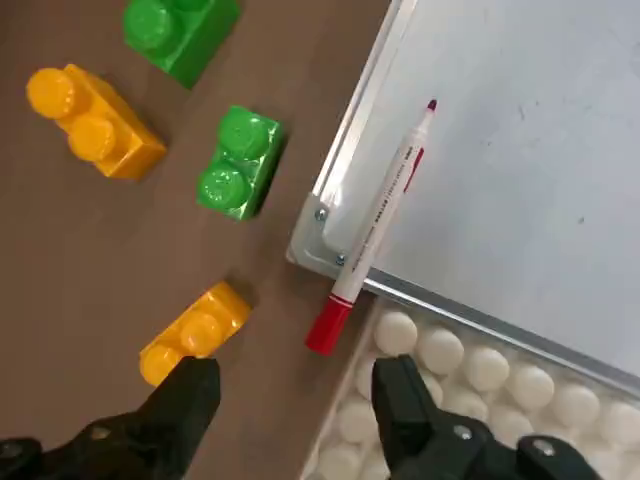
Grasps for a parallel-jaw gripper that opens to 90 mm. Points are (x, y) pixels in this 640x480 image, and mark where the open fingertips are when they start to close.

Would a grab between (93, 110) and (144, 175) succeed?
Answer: No

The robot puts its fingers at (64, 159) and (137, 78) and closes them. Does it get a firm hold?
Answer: Yes

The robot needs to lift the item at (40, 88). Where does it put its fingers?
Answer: [[45, 121], [174, 127]]

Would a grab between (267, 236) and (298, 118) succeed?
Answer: No

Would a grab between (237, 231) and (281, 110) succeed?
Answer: Yes

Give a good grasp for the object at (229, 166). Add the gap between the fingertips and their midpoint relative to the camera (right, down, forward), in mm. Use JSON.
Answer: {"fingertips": [[203, 149], [281, 181]], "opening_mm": 52, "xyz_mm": [-50, -49, 241]}

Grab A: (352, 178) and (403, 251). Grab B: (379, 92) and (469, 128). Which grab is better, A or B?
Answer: A

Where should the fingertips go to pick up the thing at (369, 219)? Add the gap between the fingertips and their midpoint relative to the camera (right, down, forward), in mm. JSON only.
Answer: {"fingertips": [[348, 209], [401, 235]], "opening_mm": 36, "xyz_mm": [32, -13, 238]}

